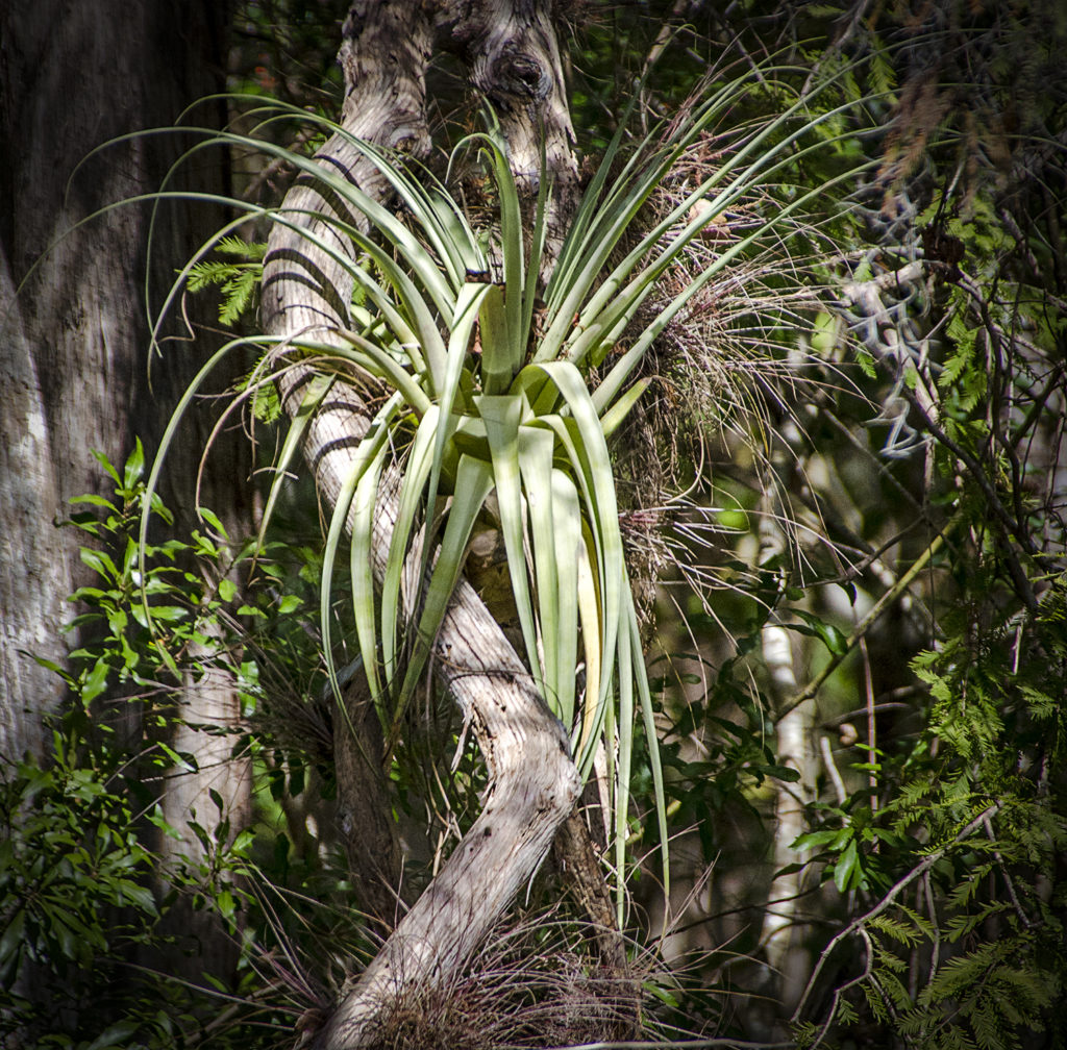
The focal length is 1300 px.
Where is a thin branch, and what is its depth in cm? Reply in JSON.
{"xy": [890, 901], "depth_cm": 116.5}
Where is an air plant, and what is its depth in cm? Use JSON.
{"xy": [517, 396], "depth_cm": 109.8}
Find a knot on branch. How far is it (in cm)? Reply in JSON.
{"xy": [516, 76], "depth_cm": 128.3}
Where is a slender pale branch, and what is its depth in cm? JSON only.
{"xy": [864, 626], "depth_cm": 163.1}
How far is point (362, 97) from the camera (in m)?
1.27
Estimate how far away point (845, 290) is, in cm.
138.1
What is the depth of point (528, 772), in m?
1.01
